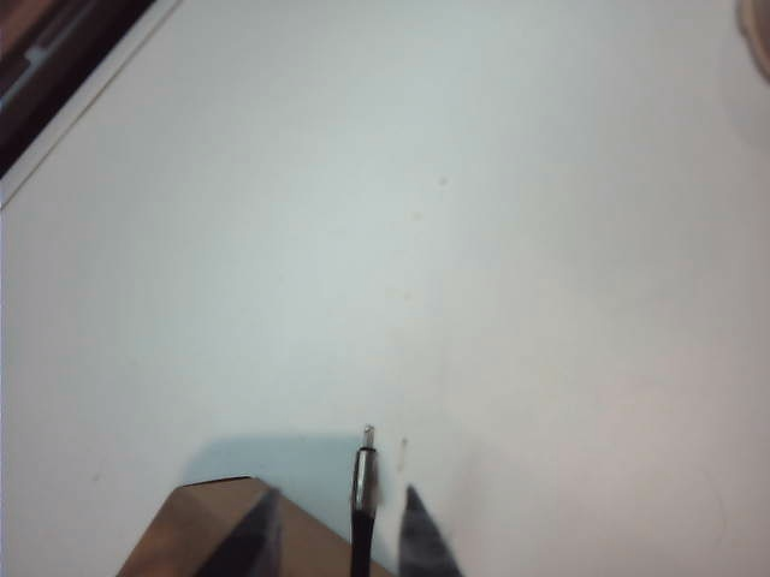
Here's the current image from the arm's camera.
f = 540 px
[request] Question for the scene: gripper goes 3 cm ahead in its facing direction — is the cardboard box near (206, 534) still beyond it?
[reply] Yep.
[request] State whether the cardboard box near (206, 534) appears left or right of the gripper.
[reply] left
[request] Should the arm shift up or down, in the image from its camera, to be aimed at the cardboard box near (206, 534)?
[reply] down
